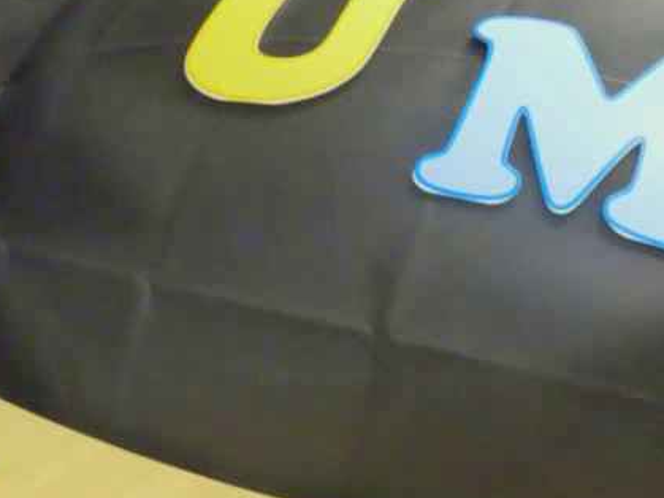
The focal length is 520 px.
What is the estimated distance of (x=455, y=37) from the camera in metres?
0.67

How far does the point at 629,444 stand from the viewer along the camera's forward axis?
48.3 centimetres

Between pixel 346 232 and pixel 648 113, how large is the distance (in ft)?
1.39

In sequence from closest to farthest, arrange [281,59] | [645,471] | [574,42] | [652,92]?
1. [645,471]
2. [652,92]
3. [574,42]
4. [281,59]

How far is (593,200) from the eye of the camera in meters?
0.55

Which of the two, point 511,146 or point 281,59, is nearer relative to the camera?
point 511,146

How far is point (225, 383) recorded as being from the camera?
1.991 feet

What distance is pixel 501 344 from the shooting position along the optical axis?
547mm

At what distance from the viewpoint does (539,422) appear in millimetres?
516

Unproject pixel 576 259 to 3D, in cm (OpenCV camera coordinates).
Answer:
(28.6, 0.6, 54.7)

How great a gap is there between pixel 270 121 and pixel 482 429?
1.761ft

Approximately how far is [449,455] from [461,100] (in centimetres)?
51.7

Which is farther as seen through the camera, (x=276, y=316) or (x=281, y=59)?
(x=281, y=59)

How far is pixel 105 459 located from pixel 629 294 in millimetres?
659

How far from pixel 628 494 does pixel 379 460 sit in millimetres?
326

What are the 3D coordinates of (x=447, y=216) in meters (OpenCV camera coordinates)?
(0.136, -0.046, 0.597)

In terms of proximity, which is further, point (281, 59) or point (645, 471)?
point (281, 59)

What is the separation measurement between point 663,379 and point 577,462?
0.16 meters

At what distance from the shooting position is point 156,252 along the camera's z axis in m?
0.67

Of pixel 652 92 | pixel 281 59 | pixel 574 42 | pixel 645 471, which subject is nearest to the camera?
pixel 645 471

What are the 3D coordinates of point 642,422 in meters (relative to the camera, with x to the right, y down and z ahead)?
(0.372, 0.231, 0.485)

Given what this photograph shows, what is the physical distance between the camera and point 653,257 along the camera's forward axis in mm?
520

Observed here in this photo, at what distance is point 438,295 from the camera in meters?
0.58
